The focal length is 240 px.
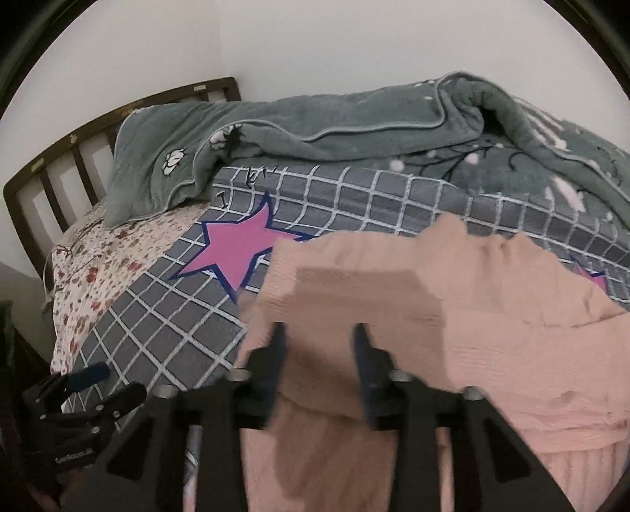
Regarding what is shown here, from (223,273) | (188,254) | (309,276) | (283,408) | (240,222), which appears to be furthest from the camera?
(240,222)

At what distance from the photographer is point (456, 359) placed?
0.14 metres

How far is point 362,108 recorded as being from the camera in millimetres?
342

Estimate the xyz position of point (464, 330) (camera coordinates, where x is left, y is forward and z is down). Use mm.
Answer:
(-111, 159, 47)

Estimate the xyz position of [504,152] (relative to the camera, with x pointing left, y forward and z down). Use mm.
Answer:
(-256, 235, -162)

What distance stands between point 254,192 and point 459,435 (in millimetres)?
364

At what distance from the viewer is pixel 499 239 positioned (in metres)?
0.23

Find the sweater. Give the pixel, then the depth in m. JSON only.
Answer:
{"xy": [491, 315], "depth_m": 0.163}

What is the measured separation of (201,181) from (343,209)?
0.981 feet

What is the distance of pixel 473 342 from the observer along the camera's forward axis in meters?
0.15

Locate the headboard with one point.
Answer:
[51, 196]

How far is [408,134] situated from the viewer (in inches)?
11.57

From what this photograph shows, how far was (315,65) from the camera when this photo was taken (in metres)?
0.61

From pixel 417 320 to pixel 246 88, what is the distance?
1058 millimetres

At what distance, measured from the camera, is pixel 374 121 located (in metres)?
0.32

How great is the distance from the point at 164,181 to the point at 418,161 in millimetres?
517

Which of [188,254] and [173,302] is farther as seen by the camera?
[188,254]

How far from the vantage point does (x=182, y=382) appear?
0.509 feet

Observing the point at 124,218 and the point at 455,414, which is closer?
the point at 455,414
